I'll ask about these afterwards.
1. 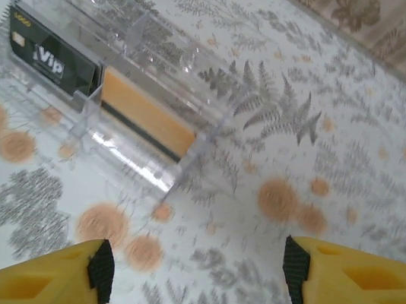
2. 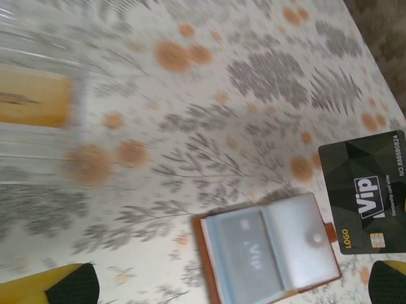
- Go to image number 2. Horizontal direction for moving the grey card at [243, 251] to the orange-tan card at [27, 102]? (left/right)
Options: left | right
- left
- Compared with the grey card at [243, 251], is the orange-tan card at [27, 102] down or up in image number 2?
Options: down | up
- up
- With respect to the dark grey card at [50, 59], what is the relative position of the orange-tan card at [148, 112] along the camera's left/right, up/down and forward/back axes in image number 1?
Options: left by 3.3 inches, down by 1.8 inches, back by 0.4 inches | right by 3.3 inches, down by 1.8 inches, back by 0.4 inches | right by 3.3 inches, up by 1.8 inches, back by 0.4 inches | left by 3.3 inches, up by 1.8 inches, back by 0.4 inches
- right by 3.3 inches, down by 1.8 inches, back by 0.4 inches
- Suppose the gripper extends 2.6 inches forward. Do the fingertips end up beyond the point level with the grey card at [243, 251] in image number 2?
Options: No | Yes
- No
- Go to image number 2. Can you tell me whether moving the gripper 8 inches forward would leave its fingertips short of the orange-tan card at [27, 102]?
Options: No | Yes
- No
